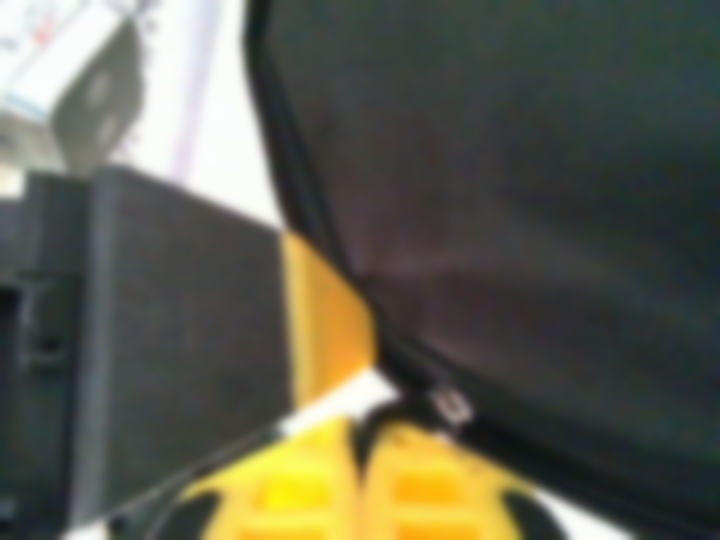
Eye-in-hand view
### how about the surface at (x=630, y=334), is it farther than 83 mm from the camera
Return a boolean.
true

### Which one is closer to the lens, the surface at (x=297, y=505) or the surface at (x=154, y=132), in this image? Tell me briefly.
I'd say the surface at (x=297, y=505).

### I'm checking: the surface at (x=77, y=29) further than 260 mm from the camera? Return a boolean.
false

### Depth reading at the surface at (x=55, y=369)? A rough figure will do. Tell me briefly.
Somewhere near 70 mm.

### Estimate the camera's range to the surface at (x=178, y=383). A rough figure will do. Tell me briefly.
Approximately 73 mm.

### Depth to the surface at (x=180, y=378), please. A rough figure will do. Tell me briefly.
Somewhere near 73 mm.

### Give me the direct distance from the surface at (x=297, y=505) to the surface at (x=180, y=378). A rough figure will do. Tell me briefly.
28 mm or so.

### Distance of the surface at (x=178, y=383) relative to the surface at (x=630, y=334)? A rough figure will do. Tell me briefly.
About 109 mm.

